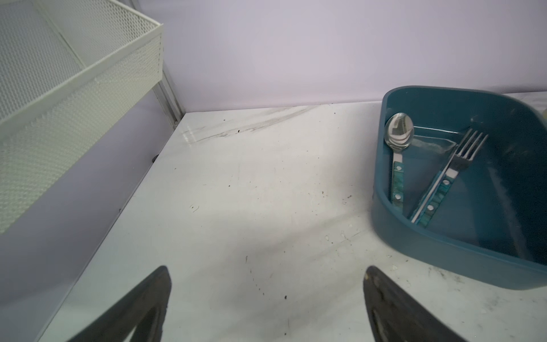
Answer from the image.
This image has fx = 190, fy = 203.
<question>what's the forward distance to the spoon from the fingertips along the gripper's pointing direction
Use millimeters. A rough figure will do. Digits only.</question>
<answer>224</answer>
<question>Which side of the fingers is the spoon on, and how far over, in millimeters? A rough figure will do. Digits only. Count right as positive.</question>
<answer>203</answer>
